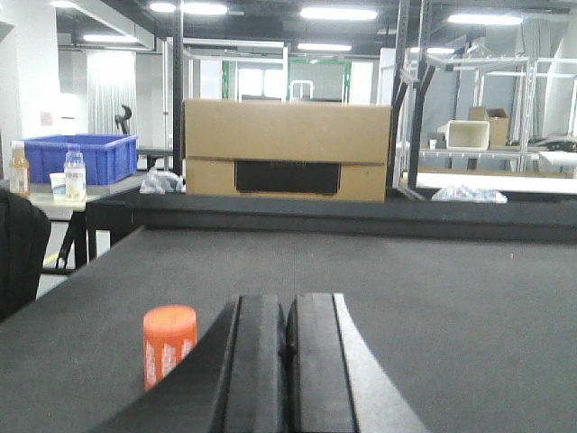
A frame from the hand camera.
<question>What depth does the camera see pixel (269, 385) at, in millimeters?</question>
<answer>77 millimeters</answer>
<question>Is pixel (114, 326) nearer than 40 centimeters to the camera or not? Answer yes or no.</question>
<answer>No</answer>
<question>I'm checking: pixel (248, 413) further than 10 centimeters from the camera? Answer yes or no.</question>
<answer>No</answer>
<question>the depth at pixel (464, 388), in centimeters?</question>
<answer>43.2 centimeters</answer>
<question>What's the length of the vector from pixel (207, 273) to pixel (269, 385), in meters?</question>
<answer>0.658 meters</answer>
